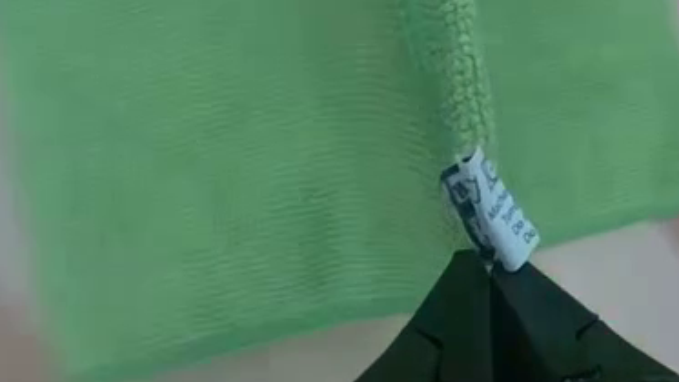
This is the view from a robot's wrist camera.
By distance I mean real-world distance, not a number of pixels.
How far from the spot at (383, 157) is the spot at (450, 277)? 9.4 cm.
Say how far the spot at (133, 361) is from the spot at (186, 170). 5.8 cm.
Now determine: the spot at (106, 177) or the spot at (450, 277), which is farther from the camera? The spot at (106, 177).
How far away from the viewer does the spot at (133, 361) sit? 18.2 cm.
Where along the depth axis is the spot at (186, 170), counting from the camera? 18.2 cm.
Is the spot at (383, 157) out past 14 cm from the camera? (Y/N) Y.
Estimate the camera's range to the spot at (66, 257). 18.4 cm.
